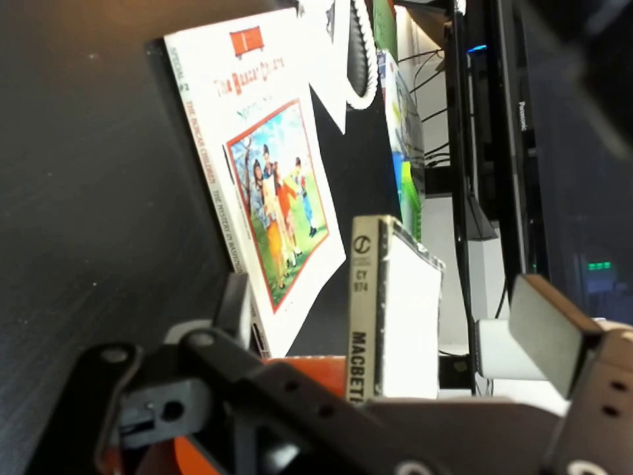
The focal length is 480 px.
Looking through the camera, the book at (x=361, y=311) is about 16.0 cm away.
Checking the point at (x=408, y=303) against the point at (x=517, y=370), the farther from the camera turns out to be the point at (x=517, y=370).
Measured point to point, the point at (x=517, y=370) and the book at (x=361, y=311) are 73.9 cm apart.
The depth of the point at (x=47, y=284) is 15.7 cm.
